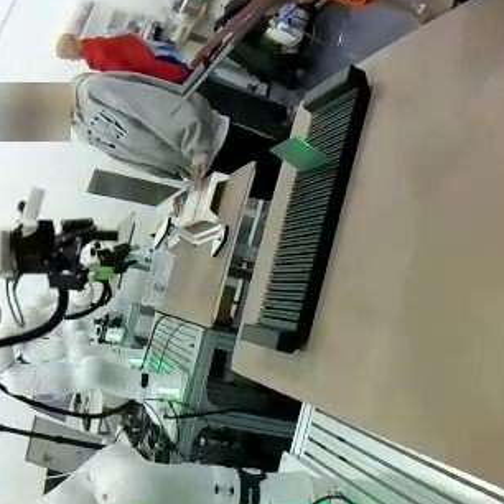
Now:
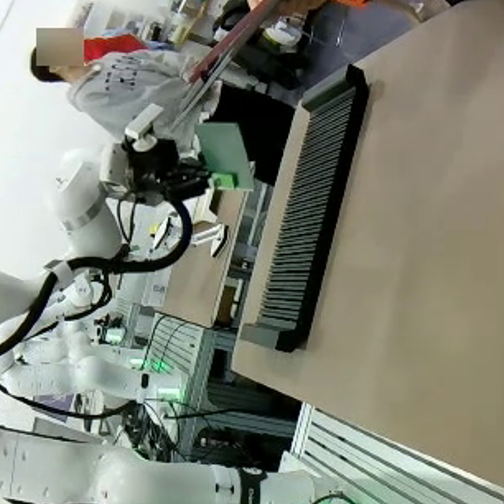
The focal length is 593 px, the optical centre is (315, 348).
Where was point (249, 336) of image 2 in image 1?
[249, 337]
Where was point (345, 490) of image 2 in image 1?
[344, 490]
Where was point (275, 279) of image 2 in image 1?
[276, 279]
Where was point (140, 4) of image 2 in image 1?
[142, 3]
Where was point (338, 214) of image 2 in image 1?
[339, 215]
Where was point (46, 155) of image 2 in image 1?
[47, 154]
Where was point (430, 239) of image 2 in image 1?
[432, 240]
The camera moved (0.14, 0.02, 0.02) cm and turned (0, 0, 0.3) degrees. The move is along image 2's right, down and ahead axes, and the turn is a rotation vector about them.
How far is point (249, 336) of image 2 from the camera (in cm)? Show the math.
Match in image 1: (249, 337)
Lens distortion: small
With the camera's turn undone = (249, 337) rotated by (0, 0, -0.3) degrees = (249, 337)
Shift in y = 337 - 336 = 1 px, too small to triangulate
Depth by eye: about 101.8 cm
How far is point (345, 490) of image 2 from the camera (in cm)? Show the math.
Match in image 1: (344, 490)
Lens distortion: small
With the camera's turn undone = (344, 490) rotated by (0, 0, -0.3) degrees = (345, 490)
Shift in x = 345 - 345 = 0 px, too small to triangulate
Depth by eye: about 100.3 cm
